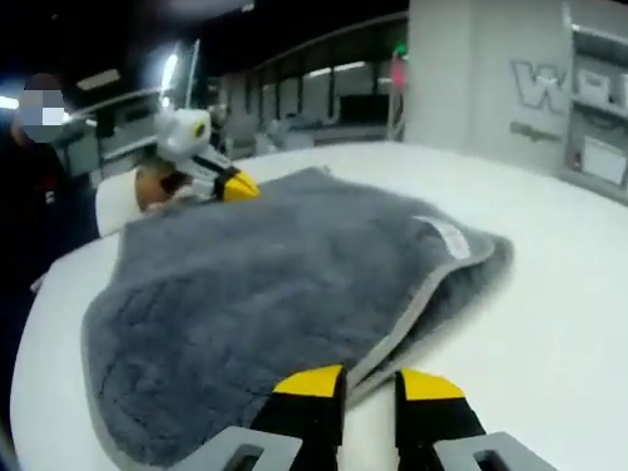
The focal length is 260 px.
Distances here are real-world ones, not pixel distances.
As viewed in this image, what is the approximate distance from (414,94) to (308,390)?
298.6 centimetres

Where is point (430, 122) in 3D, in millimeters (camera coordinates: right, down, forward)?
(1156, -1198, 2378)

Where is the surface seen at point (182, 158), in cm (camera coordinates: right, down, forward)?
(-20.8, -11.8, 36.4)

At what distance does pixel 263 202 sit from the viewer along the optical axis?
359mm

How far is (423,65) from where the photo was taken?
86.35 inches

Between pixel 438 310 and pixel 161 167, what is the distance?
17.04 inches

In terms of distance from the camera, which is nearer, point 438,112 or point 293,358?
point 293,358

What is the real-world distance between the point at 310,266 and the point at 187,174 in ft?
0.96

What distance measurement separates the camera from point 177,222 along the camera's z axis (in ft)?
1.05

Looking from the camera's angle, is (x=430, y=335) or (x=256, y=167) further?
(x=256, y=167)

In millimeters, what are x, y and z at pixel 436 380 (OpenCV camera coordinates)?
(46, 57, 84)

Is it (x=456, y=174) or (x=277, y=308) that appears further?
(x=456, y=174)

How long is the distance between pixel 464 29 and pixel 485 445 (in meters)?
2.97

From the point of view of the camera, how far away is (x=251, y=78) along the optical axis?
498.6 centimetres

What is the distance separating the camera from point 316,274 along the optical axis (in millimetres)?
194

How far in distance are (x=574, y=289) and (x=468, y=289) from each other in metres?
0.12

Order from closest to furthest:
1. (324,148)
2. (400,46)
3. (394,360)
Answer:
(394,360) → (324,148) → (400,46)

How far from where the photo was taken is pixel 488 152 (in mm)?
2016

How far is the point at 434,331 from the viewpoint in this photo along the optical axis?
14.3 centimetres

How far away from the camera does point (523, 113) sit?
160.3 cm

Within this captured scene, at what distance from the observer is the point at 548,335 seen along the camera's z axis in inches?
4.59

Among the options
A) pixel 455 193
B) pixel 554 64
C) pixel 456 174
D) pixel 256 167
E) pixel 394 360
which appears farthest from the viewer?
pixel 554 64

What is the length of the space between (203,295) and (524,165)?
2592mm
